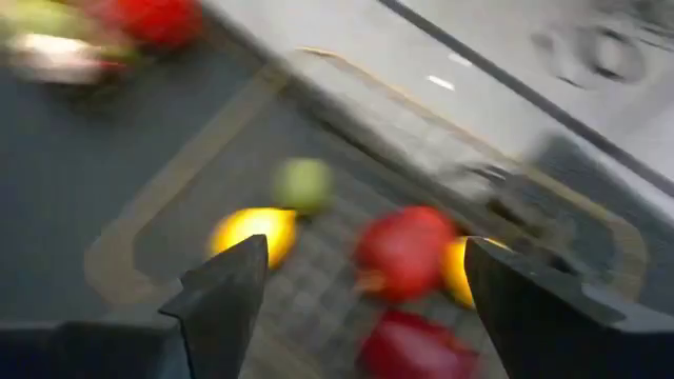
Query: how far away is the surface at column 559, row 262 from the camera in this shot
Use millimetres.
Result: 334
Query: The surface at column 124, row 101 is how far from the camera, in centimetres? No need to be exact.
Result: 37
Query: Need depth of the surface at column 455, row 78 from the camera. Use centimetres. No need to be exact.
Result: 43
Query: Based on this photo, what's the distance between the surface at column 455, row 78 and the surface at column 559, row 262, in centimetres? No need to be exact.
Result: 24
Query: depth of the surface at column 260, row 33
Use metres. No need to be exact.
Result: 0.42
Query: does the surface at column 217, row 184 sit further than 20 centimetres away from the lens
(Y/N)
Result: Y
